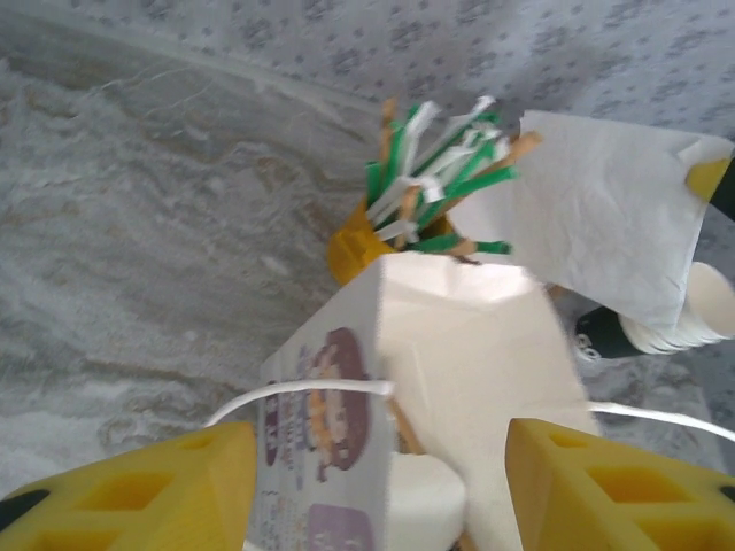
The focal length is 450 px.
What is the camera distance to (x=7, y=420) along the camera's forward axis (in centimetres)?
35.1

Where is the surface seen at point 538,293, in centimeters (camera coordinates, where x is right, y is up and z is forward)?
(9.6, -1.0, 26.2)

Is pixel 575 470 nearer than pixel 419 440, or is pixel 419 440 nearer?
pixel 575 470

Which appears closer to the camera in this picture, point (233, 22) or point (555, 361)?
point (555, 361)

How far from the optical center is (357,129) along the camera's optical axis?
0.610m

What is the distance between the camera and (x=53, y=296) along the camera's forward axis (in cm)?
39.4

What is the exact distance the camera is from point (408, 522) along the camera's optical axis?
0.292 metres

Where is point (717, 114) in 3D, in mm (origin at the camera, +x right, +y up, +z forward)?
(553, 260, 716)

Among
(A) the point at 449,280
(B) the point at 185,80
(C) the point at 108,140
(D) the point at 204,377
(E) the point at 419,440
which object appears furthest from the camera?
(B) the point at 185,80

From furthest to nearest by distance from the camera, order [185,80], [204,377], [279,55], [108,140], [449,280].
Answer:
1. [279,55]
2. [185,80]
3. [108,140]
4. [204,377]
5. [449,280]

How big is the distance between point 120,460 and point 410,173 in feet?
1.272

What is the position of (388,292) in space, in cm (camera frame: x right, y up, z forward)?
(0.9, -0.9, 25.4)

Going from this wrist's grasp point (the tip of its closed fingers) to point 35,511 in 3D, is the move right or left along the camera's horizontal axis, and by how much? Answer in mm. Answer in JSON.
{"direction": "left", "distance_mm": 46}

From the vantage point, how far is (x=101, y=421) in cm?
37.5

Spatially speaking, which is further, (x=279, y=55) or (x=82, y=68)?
(x=279, y=55)

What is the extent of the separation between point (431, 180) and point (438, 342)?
0.418 feet

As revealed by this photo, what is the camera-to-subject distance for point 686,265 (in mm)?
384

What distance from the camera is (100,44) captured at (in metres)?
0.504

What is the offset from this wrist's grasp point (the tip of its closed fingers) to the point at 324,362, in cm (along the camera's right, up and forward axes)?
(-2.9, -1.5, 16.8)

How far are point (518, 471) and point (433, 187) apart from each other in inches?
10.80

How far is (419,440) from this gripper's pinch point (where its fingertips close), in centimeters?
31.5

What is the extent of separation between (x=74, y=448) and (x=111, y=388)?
0.052 metres

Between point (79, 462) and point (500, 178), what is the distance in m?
0.423

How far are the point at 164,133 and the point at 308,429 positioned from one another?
1.263ft

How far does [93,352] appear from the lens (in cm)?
39.1

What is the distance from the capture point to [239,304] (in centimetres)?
45.8

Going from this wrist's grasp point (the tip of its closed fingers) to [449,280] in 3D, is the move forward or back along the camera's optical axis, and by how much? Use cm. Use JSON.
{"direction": "forward", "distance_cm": 15.8}
